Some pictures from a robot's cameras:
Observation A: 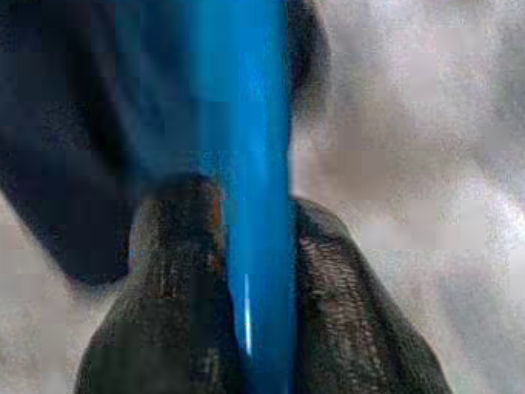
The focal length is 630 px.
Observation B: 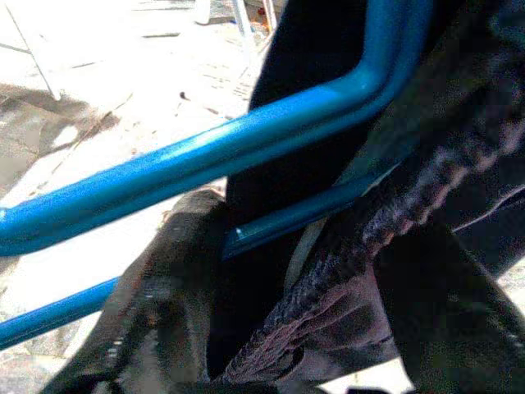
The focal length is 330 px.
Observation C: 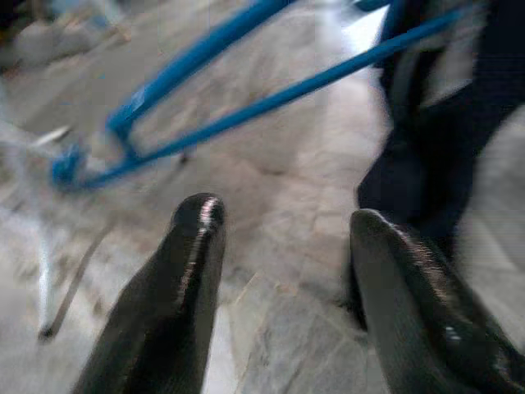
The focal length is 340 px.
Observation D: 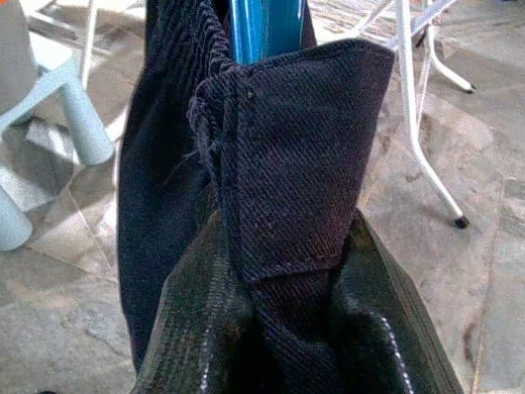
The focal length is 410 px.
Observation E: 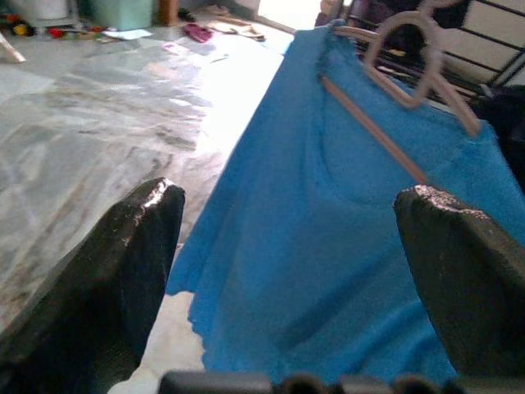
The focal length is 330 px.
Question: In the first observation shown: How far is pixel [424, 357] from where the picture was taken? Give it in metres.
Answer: 0.065

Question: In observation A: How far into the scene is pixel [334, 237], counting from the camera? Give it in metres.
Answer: 0.075

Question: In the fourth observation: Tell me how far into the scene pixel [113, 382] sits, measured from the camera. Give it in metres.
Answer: 0.721

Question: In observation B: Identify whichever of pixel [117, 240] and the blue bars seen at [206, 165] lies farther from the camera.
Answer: pixel [117, 240]

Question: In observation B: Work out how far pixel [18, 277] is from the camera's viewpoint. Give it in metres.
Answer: 0.757

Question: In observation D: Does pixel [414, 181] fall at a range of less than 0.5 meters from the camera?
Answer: No.

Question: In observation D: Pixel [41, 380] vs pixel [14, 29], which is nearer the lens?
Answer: pixel [14, 29]

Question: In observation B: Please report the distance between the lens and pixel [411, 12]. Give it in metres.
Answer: 0.060

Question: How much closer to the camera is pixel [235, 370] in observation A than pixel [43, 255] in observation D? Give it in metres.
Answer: 0.777

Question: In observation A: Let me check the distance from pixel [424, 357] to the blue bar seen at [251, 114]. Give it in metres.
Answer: 0.031

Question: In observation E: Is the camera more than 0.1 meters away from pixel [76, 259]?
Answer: No.

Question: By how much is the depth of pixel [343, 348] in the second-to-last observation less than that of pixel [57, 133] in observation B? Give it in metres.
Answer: 0.907

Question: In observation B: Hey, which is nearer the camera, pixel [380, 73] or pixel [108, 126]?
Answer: pixel [380, 73]

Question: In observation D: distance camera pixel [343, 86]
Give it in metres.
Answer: 0.060

